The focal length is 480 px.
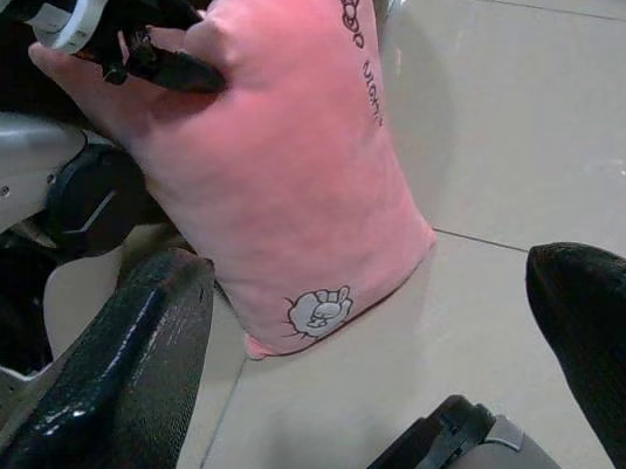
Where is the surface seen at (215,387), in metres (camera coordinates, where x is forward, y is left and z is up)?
(0.533, 0.106, -0.169)

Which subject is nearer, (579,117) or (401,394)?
(401,394)

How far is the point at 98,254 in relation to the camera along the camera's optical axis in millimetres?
385

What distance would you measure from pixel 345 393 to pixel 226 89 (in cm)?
33.9

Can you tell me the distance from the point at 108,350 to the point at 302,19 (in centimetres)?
33.8

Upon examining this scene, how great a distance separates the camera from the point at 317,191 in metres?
0.421

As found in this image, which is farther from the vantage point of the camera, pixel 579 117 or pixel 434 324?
pixel 579 117

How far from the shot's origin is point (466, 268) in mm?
588

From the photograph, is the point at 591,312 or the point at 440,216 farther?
the point at 440,216

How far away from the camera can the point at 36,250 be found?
0.382 metres

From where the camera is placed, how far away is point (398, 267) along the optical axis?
0.555 metres

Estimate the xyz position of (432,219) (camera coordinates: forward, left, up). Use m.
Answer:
(0.631, -0.159, 0.020)

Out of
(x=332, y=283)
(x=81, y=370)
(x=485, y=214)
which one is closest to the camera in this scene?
(x=81, y=370)

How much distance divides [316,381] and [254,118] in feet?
0.991

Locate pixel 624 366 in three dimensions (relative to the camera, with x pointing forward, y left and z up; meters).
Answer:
(0.069, -0.047, -0.020)

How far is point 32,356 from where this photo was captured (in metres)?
0.404

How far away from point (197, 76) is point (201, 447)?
0.373m

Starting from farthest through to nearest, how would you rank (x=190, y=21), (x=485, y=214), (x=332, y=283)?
(x=485, y=214), (x=332, y=283), (x=190, y=21)

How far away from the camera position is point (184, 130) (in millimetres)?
358

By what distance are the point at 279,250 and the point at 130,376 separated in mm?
379

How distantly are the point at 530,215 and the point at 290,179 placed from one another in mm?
383

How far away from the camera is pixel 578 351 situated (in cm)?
8.2

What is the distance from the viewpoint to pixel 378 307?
568 mm
